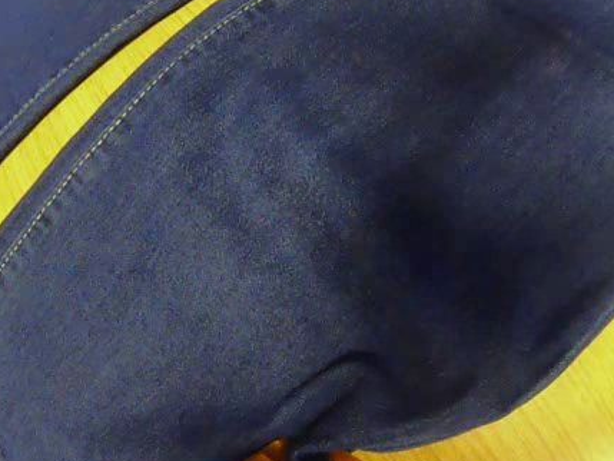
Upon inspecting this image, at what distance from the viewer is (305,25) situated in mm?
160

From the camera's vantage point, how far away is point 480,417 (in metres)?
0.120

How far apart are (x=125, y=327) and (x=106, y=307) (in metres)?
0.011

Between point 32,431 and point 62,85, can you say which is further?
point 62,85

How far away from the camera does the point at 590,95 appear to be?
0.136 meters

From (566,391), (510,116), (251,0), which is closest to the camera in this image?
(566,391)

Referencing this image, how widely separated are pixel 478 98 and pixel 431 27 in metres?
0.038

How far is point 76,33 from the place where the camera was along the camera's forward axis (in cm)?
18.4

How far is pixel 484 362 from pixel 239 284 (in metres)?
0.080

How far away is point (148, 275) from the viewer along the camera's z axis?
147 millimetres

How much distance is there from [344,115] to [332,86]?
14 millimetres

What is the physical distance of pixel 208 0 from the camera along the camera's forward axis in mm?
178

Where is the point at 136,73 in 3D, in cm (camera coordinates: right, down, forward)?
(-6.9, -7.4, 16.9)

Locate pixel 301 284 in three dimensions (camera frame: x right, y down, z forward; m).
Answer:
(-0.002, 0.018, 0.138)

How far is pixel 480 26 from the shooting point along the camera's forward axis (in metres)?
0.150

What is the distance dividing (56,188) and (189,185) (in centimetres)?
6.0

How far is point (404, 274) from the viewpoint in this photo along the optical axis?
135 mm

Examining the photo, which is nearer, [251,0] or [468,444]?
[468,444]

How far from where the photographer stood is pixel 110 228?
0.153 meters

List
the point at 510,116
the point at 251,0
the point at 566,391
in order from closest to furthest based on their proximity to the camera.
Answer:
the point at 566,391 < the point at 510,116 < the point at 251,0

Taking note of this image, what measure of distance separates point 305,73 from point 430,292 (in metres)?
0.095

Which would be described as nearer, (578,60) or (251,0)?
(578,60)

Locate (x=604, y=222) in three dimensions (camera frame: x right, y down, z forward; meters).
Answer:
(0.095, -0.005, 0.125)
